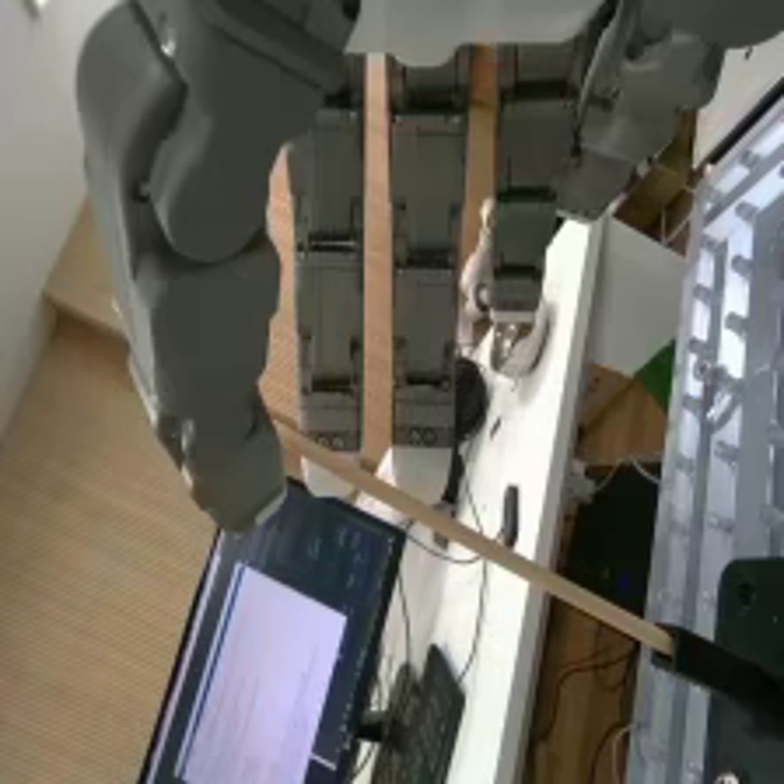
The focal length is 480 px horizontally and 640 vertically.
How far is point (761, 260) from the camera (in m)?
0.225
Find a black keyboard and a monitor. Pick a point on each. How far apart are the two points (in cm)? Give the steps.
Black keyboard: at (428, 715), depth ≈ 66.2 cm
Monitor: at (274, 666), depth ≈ 81.6 cm
Difference in the image plane ≈ 25.4 cm
Depth difference = 81.6 - 66.2 = 15.4 cm
Total distance = √(difference in the image plane² + depth difference²) = √(25.4² + 15.4²) = 29.7 cm
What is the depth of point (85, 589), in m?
2.328
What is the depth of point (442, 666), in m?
0.669
